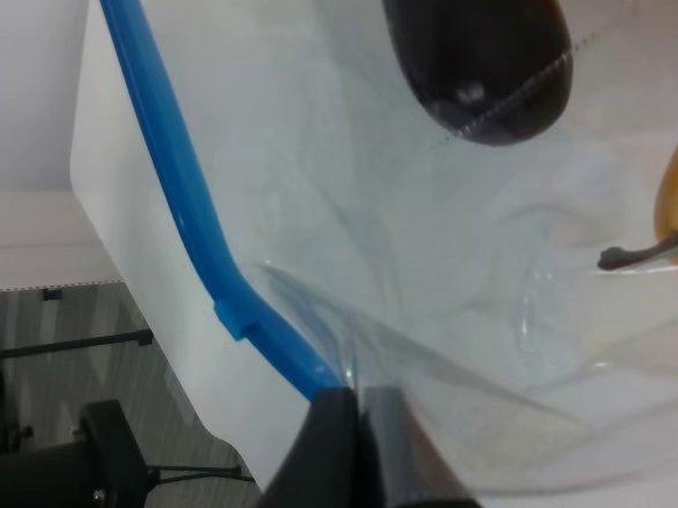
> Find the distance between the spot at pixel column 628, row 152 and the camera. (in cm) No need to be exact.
26 cm
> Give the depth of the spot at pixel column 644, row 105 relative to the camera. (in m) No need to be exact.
0.25 m
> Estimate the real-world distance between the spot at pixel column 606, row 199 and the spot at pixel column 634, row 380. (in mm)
66 mm
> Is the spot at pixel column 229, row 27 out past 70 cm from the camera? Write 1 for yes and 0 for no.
0
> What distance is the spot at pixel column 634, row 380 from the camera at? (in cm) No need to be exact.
26 cm
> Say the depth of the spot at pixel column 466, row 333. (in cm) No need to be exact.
32 cm
